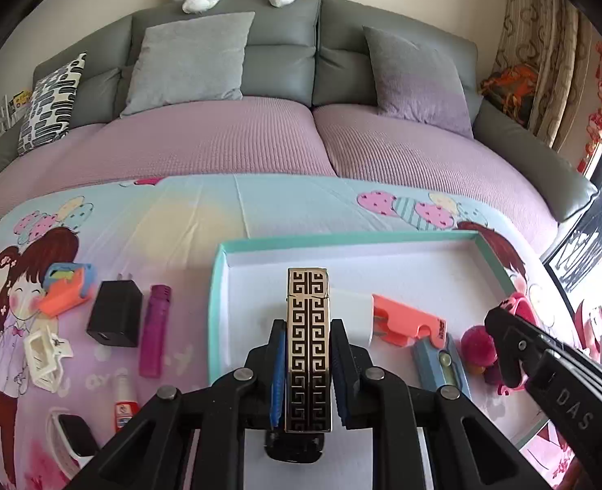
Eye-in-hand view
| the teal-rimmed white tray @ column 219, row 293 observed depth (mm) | 176 |
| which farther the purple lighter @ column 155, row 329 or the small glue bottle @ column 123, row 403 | purple lighter |
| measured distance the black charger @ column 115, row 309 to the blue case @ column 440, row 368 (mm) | 253 |
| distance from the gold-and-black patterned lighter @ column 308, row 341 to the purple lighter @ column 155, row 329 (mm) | 134 |
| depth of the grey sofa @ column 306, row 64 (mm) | 725 |
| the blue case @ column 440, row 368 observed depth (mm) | 146 |
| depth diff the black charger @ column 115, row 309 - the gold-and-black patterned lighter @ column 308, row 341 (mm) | 48 |
